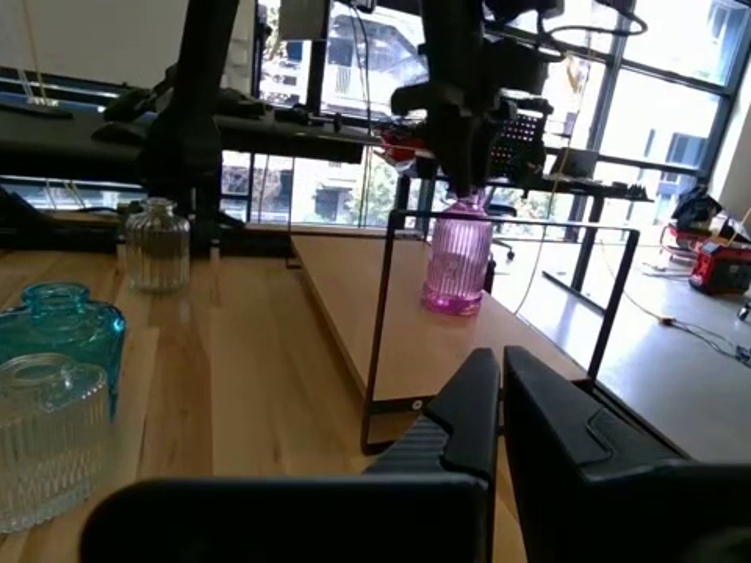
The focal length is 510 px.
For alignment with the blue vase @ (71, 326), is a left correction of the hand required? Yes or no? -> yes
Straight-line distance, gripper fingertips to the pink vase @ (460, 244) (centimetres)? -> around 40 cm
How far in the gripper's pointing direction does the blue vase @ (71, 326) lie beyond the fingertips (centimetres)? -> around 18 cm
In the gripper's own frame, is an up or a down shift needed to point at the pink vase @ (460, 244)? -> down
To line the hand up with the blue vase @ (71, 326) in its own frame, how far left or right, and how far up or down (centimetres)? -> left 24 cm, down 8 cm
